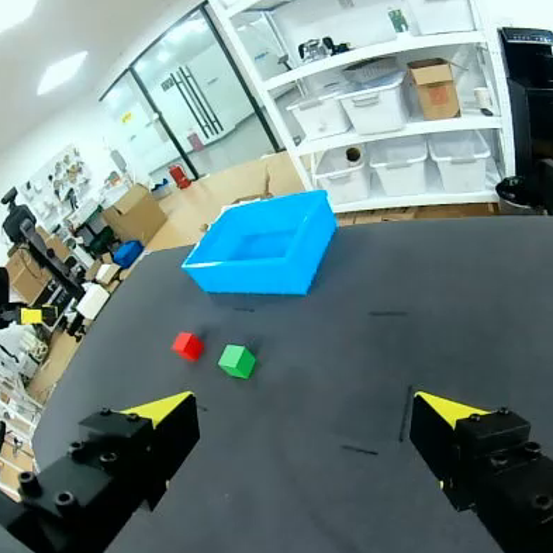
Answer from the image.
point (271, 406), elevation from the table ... 0 mm
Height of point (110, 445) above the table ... 229 mm
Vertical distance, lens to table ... 275 mm
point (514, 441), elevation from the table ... 187 mm
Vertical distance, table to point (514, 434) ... 189 mm
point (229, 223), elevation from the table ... 48 mm
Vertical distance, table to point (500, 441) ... 190 mm
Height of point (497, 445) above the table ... 190 mm
